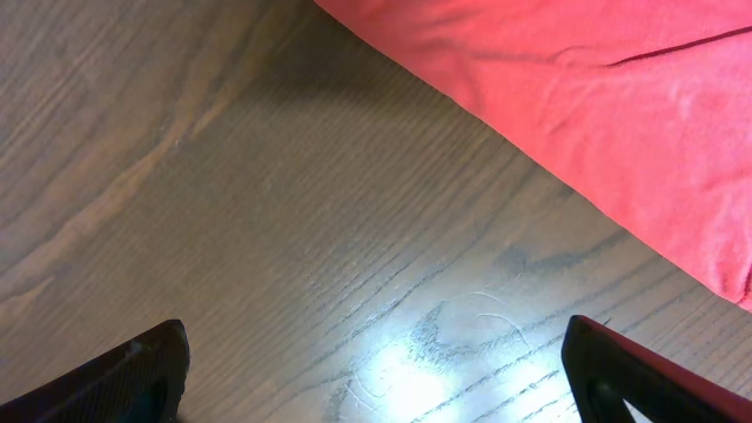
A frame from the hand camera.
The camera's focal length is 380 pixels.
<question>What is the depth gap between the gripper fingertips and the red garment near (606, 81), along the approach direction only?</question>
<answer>0.150 meters</answer>
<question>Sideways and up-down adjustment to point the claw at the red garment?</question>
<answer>right: 0.130 meters and up: 0.049 meters</answer>
